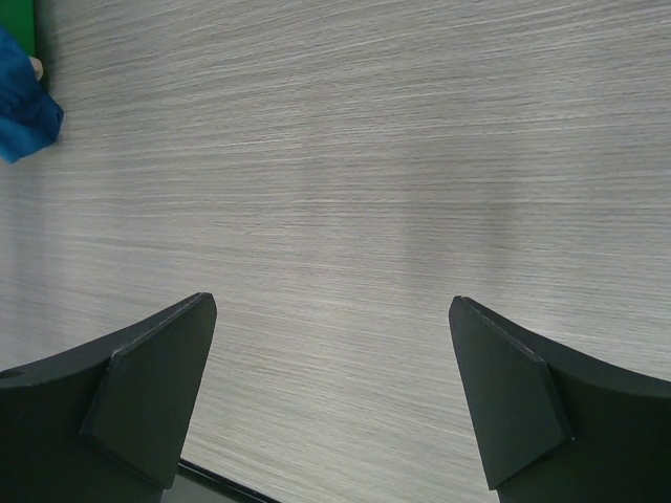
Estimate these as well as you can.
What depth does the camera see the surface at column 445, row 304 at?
11.7 in

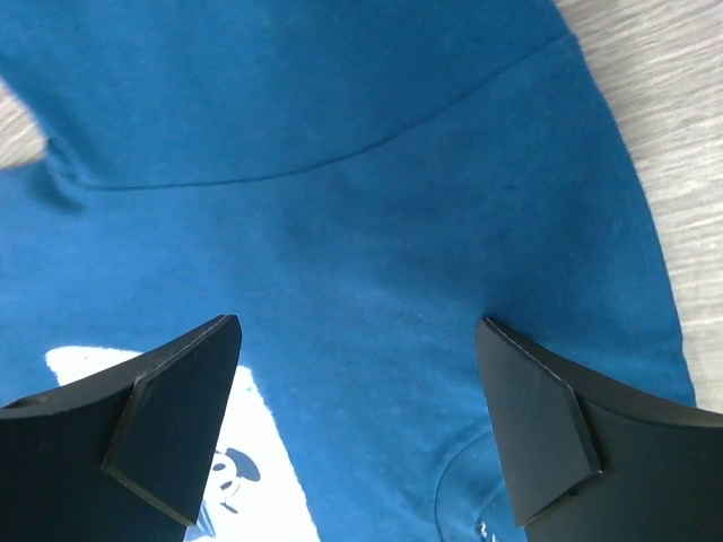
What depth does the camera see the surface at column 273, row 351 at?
8.1 in

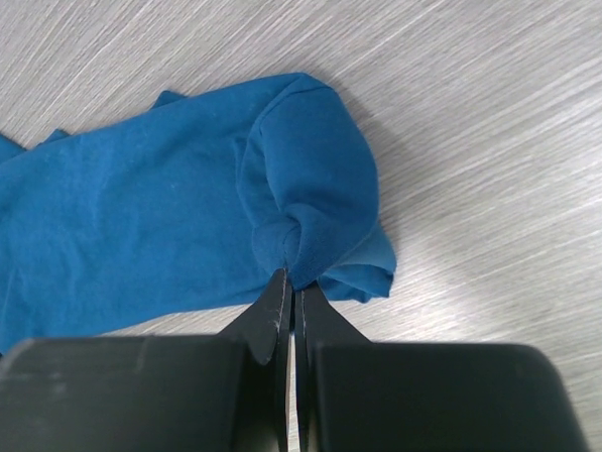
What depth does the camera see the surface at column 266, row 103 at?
10.2 in

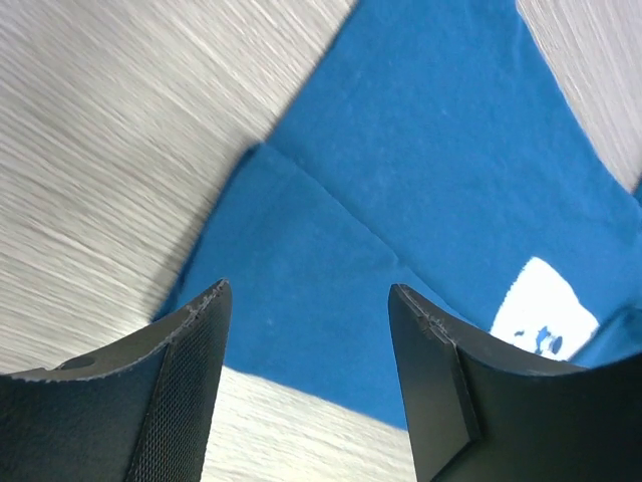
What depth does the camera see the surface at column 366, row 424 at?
11.8 in

